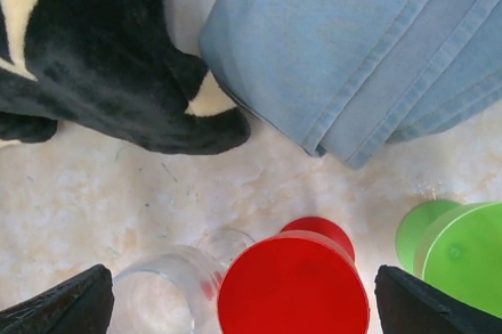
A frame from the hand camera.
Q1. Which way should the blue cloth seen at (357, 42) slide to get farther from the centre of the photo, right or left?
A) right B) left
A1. A)

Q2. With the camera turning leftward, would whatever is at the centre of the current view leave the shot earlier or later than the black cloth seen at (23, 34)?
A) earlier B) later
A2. A)

